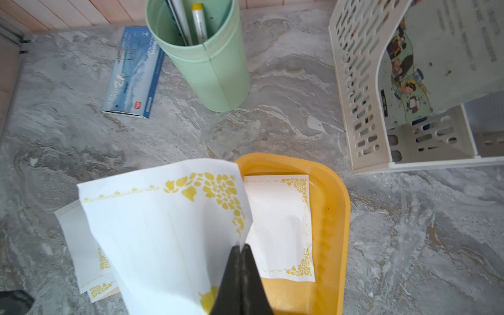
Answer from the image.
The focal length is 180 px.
To aim straight at the shallow mustard-yellow plastic storage box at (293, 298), how far up or down in the gripper's own frame should the gripper travel? -> Move 7.9 inches down.
Relative to my gripper, is the stationery paper at (279, 239) on the left or the right? -> Right, I think.
After a 2 inches push forward along its pointing axis, is the end effector still shy of the shallow mustard-yellow plastic storage box? -> Yes.
From the jaws, how far left or right is the shallow mustard-yellow plastic storage box? -> 2.9 inches right, approximately.
Along the approach axis only, how far from the fingertips to the stationery paper at (279, 239)? -> 5.0 inches along the approach axis.
